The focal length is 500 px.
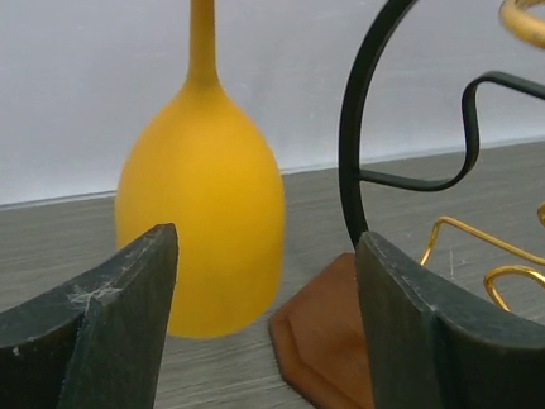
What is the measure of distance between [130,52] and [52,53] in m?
0.060

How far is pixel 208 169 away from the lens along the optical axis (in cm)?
18.0

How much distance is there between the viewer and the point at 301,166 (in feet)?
1.682

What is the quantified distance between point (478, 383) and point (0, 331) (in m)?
0.066

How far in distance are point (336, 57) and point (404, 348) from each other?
394 millimetres

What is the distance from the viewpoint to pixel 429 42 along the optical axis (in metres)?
0.472

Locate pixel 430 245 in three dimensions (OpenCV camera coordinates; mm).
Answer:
(131, 33, 413)

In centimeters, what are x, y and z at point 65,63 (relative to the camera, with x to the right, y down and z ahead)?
(-16.6, -11.2, 39.0)

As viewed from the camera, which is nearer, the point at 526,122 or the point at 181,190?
the point at 181,190

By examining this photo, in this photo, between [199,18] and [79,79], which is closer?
[199,18]

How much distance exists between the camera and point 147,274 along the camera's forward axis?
0.372 ft

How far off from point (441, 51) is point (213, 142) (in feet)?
1.240

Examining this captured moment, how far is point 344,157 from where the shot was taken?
292 mm

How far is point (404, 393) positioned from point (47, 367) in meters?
0.067

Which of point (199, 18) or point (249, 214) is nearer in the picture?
point (199, 18)

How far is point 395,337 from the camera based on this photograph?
0.345 ft

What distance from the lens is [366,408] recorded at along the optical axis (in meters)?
0.295

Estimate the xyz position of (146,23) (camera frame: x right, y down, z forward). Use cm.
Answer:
(-10.1, -14.4, 38.7)

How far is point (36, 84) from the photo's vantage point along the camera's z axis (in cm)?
39.4

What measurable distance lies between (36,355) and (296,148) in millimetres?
454

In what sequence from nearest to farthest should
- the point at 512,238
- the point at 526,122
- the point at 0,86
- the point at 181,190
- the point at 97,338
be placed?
the point at 97,338
the point at 181,190
the point at 0,86
the point at 512,238
the point at 526,122

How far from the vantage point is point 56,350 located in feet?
0.221

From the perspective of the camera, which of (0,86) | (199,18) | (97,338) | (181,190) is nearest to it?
(97,338)
